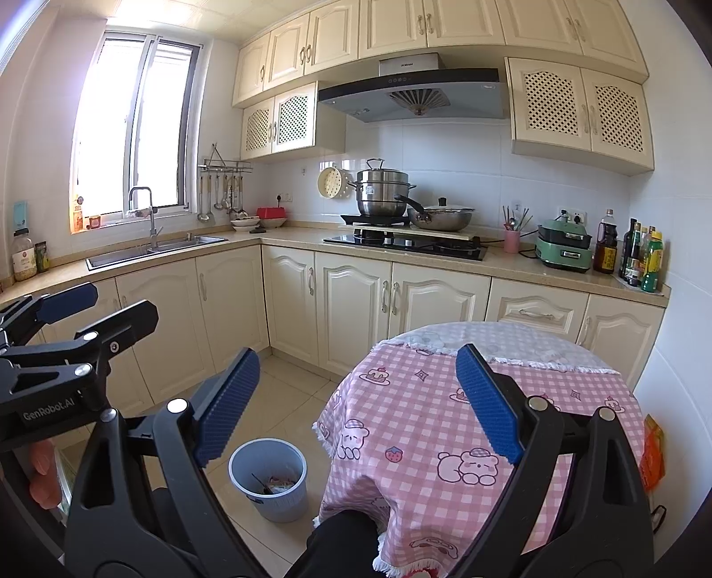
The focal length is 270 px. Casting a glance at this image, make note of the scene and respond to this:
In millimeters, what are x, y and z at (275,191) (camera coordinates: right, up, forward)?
(-686, 691, 2166)

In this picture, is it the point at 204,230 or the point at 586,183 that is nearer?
the point at 586,183

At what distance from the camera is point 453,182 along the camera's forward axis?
1.445 meters

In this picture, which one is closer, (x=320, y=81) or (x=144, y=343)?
(x=144, y=343)

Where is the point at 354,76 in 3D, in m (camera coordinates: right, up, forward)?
(-0.018, 1.165, 1.314)

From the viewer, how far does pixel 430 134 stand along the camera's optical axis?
1450 millimetres

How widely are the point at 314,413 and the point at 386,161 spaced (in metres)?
1.517

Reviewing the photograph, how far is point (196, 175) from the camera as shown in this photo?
158.1 centimetres

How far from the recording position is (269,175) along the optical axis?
7.040 ft

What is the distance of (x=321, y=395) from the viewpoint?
137.5 cm

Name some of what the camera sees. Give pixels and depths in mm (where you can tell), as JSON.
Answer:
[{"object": "orange packet", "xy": [652, 454]}, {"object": "pink checked cloth", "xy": [445, 427], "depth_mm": 329}]

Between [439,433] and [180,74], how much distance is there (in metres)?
2.459

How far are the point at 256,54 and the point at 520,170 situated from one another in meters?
1.980

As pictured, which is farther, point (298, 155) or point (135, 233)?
point (298, 155)

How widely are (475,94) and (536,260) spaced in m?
0.811

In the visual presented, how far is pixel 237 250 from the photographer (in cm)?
138.1

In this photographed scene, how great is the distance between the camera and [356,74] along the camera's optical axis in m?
1.288

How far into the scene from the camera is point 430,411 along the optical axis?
36.4 centimetres
